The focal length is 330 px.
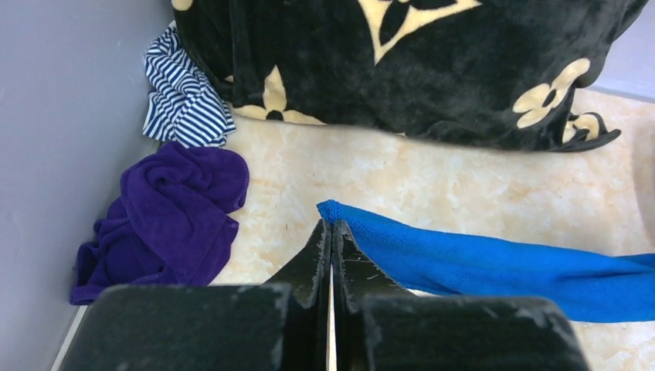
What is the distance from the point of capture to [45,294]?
0.400 meters

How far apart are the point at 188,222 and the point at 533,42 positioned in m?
0.471

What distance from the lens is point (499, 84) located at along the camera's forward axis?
1.381 feet

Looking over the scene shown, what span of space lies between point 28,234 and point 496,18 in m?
0.568

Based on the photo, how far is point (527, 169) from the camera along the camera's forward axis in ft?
1.819

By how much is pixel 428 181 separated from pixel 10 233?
0.521 m

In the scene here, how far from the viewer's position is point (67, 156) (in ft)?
1.271

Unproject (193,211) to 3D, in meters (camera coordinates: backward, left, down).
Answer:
(-0.440, 0.184, 0.034)

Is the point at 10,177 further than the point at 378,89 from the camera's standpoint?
No

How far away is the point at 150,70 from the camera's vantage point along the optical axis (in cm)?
49.4

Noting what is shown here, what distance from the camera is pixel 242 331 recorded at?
0.031 meters

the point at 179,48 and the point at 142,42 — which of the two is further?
the point at 179,48

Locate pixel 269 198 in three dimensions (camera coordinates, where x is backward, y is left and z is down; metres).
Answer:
(-0.496, 0.094, 0.019)

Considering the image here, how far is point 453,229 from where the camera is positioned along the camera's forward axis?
1.650ft

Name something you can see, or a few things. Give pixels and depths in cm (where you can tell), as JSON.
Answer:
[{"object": "striped cloth", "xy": [185, 101], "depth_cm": 46.8}, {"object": "blue towel", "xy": [494, 263]}, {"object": "purple cloth", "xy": [166, 217], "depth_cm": 42.1}]

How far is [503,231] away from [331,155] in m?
0.289

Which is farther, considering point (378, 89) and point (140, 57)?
point (140, 57)

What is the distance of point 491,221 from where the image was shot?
1.684ft
